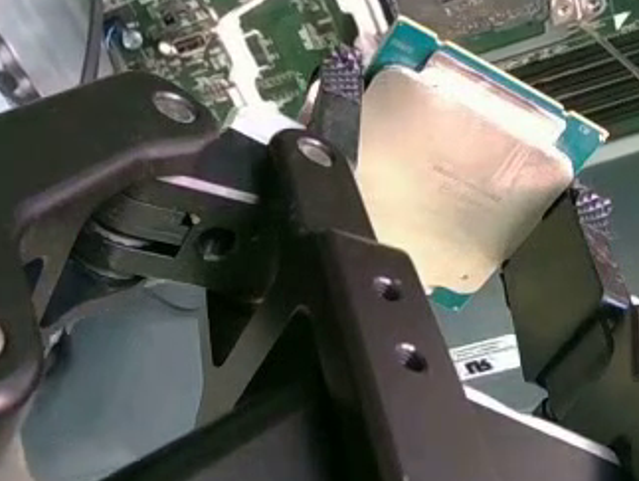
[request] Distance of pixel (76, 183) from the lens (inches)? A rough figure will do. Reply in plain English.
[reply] 3 in.
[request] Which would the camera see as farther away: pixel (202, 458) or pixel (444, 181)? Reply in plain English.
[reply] Pixel (444, 181) is further.
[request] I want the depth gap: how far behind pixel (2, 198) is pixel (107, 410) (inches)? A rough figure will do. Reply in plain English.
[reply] 10 in.
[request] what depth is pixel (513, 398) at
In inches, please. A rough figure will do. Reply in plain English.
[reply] I'd estimate 10 in.
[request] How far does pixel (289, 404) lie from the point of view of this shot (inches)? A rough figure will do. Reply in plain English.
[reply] It's roughly 3 in from the lens.
